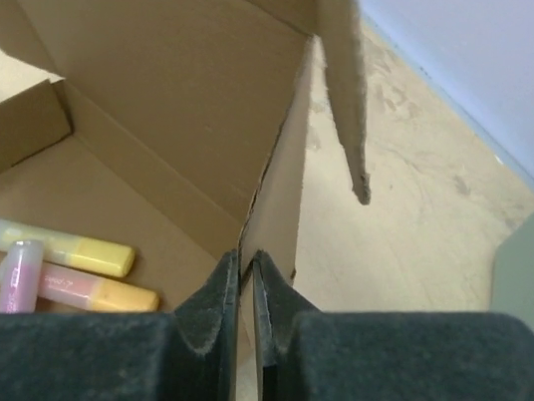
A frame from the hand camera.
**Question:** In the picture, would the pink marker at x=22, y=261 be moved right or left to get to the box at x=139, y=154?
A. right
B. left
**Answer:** A. right

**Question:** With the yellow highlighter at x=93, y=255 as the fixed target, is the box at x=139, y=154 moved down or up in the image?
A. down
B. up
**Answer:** A. down

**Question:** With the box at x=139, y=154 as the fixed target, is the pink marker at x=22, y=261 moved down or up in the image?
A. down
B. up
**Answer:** B. up

